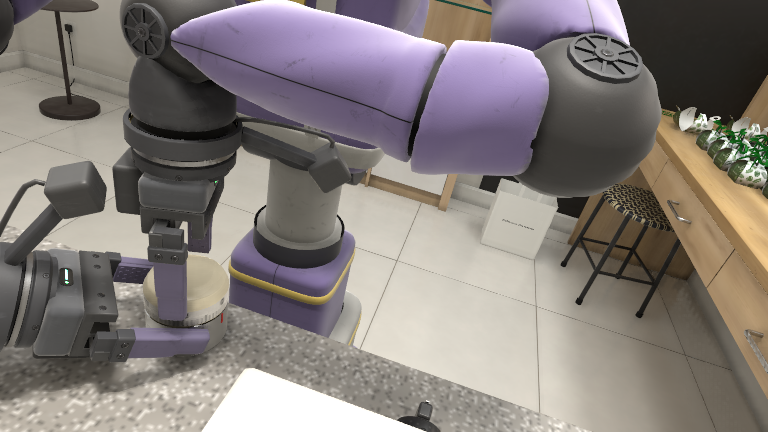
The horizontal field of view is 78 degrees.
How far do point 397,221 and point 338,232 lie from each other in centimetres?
166.6

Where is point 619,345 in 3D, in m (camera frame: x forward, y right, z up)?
(1.858, 0.919, -0.505)

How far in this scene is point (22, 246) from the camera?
284mm

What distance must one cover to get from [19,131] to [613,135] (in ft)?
9.204

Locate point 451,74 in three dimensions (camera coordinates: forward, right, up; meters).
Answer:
(0.216, 0.031, 0.064)

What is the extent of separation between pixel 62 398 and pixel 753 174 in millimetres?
1672

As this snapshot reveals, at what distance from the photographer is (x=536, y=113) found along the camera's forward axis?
219 mm

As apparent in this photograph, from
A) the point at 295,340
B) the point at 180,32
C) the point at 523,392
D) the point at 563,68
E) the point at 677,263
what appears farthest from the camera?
the point at 677,263

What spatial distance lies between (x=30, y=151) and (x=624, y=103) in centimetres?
260.4

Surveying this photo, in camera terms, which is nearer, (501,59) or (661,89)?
(501,59)

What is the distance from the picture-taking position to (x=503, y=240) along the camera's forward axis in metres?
2.241

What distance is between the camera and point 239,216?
2067mm

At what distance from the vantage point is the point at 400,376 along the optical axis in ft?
1.319

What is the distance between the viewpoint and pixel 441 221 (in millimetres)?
2387

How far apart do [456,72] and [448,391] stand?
0.921 ft

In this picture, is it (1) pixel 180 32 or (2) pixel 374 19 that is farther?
(2) pixel 374 19

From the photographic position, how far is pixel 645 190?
2044 millimetres

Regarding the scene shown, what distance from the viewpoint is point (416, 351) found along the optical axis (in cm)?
161.2

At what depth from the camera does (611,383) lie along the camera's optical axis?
1674 millimetres

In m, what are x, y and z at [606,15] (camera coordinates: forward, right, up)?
(0.248, 0.116, 0.105)

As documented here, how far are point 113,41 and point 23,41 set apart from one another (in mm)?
652

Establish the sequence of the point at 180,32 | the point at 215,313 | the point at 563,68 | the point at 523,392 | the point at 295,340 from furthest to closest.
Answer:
the point at 523,392 → the point at 295,340 → the point at 215,313 → the point at 180,32 → the point at 563,68

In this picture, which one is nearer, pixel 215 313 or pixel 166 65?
pixel 166 65
